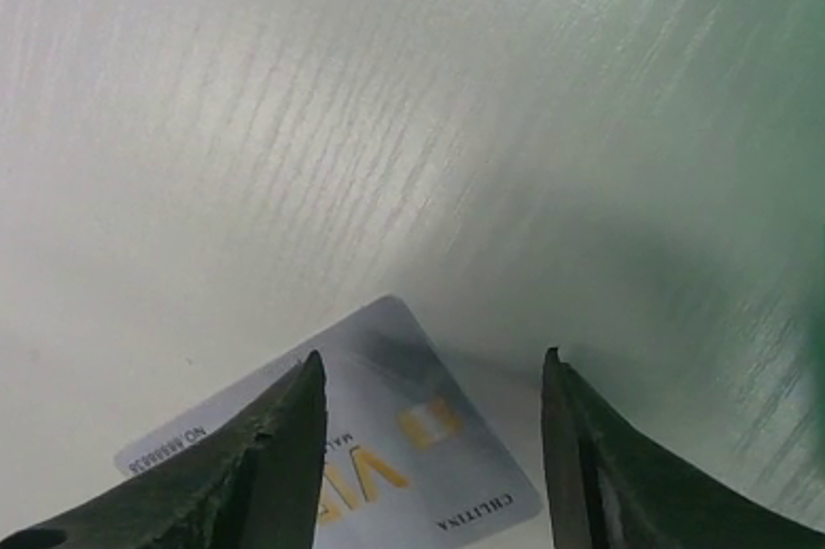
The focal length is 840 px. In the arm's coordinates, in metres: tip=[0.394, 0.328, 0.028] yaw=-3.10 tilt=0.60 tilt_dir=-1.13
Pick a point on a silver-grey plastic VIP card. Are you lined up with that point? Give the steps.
Silver-grey plastic VIP card: pixel (420, 477)
Going straight down, the gripper lands at: (446, 360)
Error right in the image ≈ -0.006 m
Error up in the image ≈ -0.027 m
Image right, in the arm's axes = (cos(yaw), sin(yaw)) = (cos(-3.10), sin(-3.10)) = (-0.999, -0.042)
Image up, in the arm's axes = (-sin(yaw), cos(yaw)) = (0.042, -0.999)
Move = error right × image right + error up × image up = -0.006 × (-0.999, -0.042) + (-0.027) × (0.042, -0.999) = (0.005, 0.027) m
New position = tip + move = (0.394, 0.328) + (0.005, 0.027) = (0.399, 0.355) m
Length of the move = √(0.005² + 0.027²) = 0.027 m
Lined up (within 0.02 m)? 0.027 ≥ 0.02, so no
